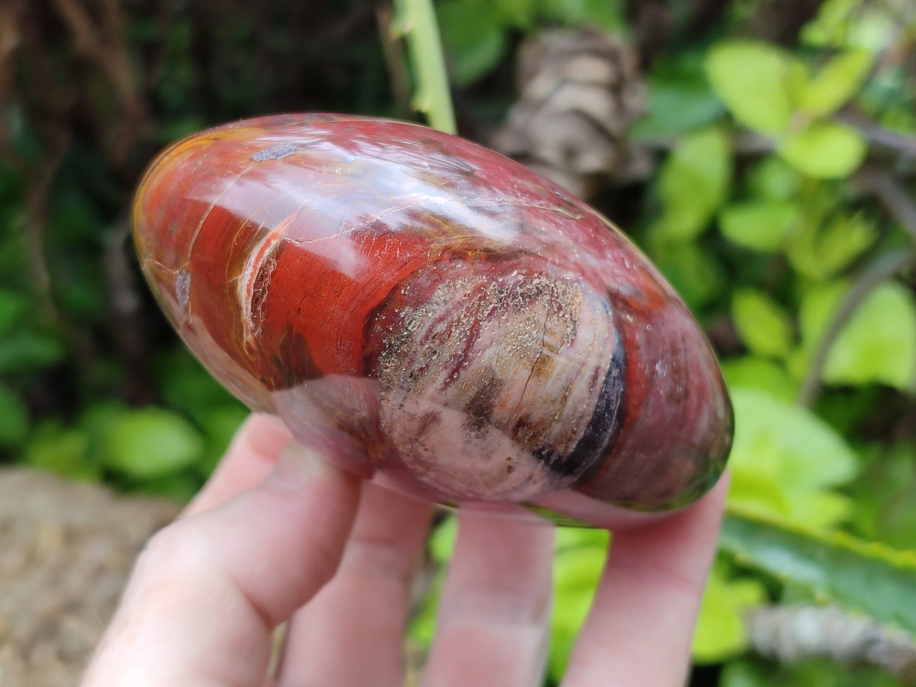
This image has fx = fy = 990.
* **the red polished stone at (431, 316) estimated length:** 11cm.
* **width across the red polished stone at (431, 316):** 6cm.
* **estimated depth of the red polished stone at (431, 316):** 16cm.
